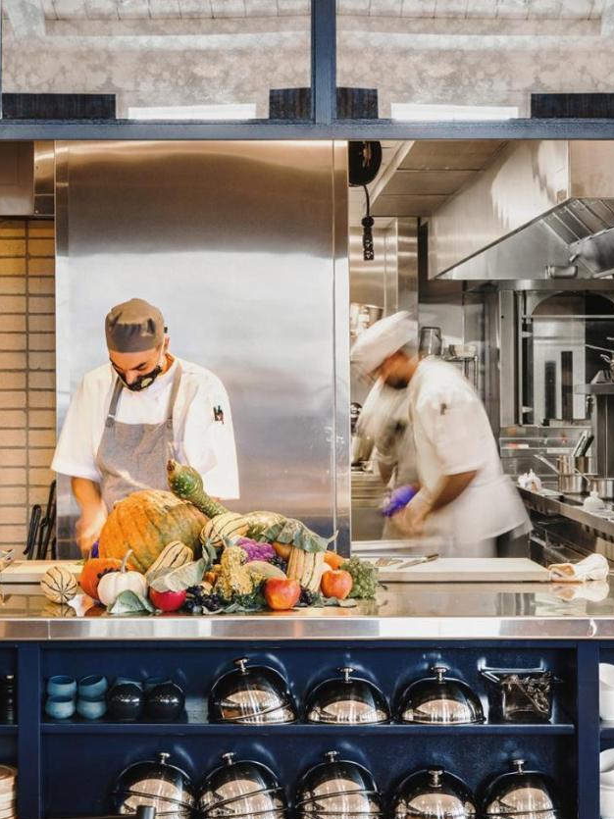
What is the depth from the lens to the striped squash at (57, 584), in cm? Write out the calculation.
Edge pixels: (40, 585), (79, 585)
Physical size across the line of sight ≈ 10.1 cm
Size in pixels = 79 - 40 = 39 px
Focal length ≈ 1210 px
Depth = focal length · physical size / size in pixels = 1210 · 10.1 / 39 = 313.4 cm
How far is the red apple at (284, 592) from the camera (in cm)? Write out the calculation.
Edge pixels: (263, 593), (301, 593)
Physical size across the line of sight ≈ 9.4 cm
Size in pixels = 301 - 263 = 38 px
Depth = focal length · physical size / size in pixels = 1210 · 9.4 / 38 = 299.3 cm
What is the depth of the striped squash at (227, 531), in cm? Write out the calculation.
Edge pixels: (202, 541), (245, 519)
Physical size across the line of sight ≈ 12.3 cm
Size in pixels = √((245 - 202)² + (541 - 519)²) = 48 px
Depth = focal length · physical size / size in pixels = 1210 · 12.3 / 48 = 310.1 cm
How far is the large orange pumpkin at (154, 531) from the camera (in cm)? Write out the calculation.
Edge pixels: (101, 530), (202, 529)
Physical size across the line of sight ≈ 26.3 cm
Size in pixels = √((202 - 101)² + (530 - 529)²) = 101 px
Depth = focal length · physical size / size in pixels = 1210 · 26.3 / 101 = 315.1 cm
